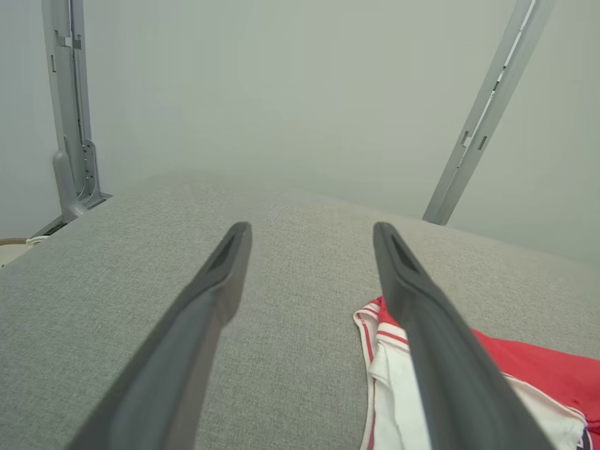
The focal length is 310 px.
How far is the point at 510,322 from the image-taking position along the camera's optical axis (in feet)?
1.09

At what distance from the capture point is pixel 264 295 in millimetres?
296

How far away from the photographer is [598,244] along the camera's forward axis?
0.82m

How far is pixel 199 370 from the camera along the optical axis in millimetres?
67

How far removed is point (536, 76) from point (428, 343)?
85.9 centimetres

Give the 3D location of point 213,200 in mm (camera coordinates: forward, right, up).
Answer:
(439, -125, 36)

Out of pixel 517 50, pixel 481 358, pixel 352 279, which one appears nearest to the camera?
pixel 481 358

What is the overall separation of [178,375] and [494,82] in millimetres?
849

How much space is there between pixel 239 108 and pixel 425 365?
789 mm

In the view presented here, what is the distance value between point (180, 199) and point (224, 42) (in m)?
0.47

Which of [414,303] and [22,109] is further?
[22,109]

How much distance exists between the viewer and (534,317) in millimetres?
346

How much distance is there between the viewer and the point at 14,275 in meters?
0.27

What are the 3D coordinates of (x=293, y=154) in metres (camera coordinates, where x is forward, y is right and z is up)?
(0.805, -0.017, 0.188)

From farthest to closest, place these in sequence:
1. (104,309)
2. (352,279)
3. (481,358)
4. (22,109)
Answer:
1. (22,109)
2. (352,279)
3. (104,309)
4. (481,358)

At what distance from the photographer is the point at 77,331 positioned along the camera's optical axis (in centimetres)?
23.3

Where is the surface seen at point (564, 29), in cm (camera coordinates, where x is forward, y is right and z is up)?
(60.3, 56.6, 42.0)

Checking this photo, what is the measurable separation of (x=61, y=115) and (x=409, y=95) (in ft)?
2.72

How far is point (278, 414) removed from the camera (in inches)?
8.45

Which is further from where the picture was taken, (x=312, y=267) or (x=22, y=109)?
(x=22, y=109)

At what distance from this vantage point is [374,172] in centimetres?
80.6

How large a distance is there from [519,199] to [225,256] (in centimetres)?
93.5
